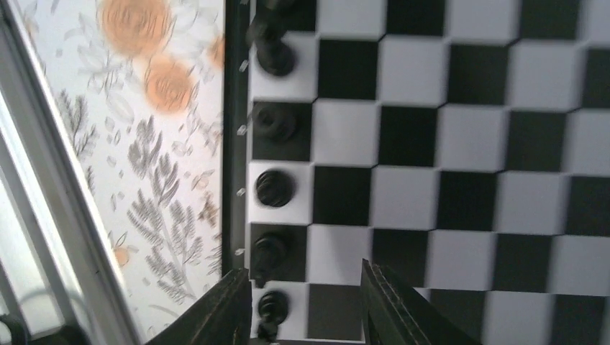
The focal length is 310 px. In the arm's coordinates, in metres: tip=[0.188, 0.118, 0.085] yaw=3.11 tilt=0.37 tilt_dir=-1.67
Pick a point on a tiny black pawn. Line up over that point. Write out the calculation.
Tiny black pawn: pixel (274, 186)
Going straight down, the gripper lands at: (311, 231)
Error right in the image: about -0.017 m
Error up in the image: about 0.024 m
Image right, in the arm's axes = (cos(yaw), sin(yaw)) = (cos(3.11), sin(3.11)) = (-1.000, 0.032)
Image up, in the arm's axes = (-sin(yaw), cos(yaw)) = (-0.032, -1.000)
Move = error right * image right + error up * image up = -0.017 * (-1.000, 0.032) + 0.024 * (-0.032, -1.000) = (0.016, -0.025) m
Goal = tip + move = (0.188, 0.118) + (0.016, -0.025) = (0.204, 0.093) m
Distance to move = sqrt(0.016^2 + (-0.025)^2) = 0.030 m
Lined up before moving (within 0.02 m)? 0.030 >= 0.02, so no
